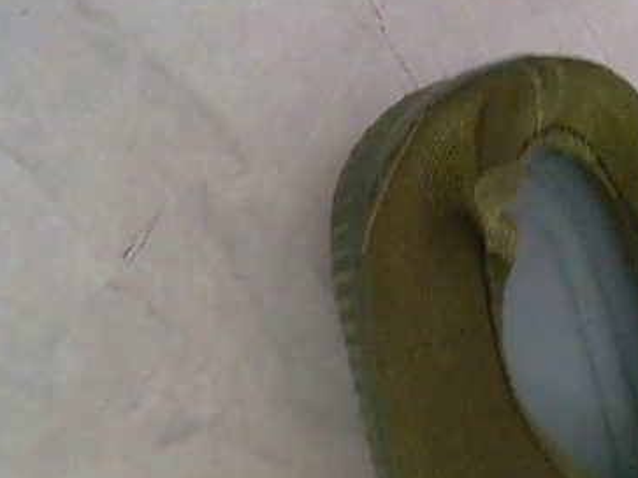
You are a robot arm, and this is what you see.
<question>Please determine whether the spot at [412, 385] is closer to the camera than the spot at [311, 97].</question>
<answer>Yes.</answer>
<question>Please determine whether the spot at [145, 167] is closer to the camera than the spot at [517, 401].</question>
<answer>No.</answer>
<question>Please determine whether the spot at [440, 464] is closer to the camera than the spot at [159, 178].</question>
<answer>Yes.</answer>
<question>Next, the distance between the spot at [556, 306] and the spot at [440, 464]. Answer in meters. Round it.</question>
<answer>0.04</answer>
